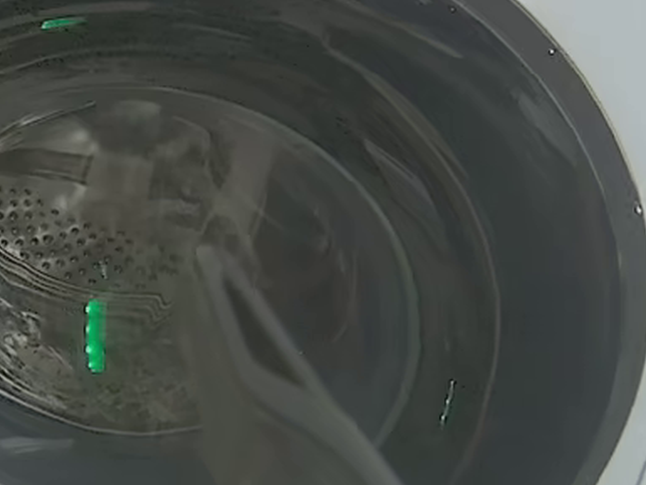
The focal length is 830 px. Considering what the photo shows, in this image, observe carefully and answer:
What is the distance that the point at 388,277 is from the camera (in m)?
0.45

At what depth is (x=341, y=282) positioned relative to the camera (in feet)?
1.54

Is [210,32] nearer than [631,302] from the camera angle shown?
Yes

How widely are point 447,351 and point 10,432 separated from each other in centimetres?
27.4

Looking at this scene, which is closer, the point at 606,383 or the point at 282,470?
the point at 282,470

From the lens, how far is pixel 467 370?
18.32 inches

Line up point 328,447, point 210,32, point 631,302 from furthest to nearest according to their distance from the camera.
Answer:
1. point 631,302
2. point 210,32
3. point 328,447

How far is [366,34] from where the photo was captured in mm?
366

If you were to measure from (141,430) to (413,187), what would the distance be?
246 mm

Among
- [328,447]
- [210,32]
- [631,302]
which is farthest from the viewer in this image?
[631,302]

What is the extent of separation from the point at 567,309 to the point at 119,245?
22.7cm

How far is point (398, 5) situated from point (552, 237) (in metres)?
0.13

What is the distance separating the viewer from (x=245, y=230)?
0.47 meters

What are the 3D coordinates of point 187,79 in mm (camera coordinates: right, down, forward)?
(-59, -74, 377)

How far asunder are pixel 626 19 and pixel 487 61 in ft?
0.25

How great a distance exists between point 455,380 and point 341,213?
0.11 meters

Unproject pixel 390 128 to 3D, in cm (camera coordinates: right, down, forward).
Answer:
(2.8, -5.1, 39.7)

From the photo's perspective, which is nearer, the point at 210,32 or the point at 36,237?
the point at 210,32

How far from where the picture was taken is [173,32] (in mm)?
355

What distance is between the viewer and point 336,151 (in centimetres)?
40.8

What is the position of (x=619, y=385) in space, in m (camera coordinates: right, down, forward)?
(0.138, 0.069, 0.469)

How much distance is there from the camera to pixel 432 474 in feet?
1.61

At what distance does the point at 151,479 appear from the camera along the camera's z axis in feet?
1.77
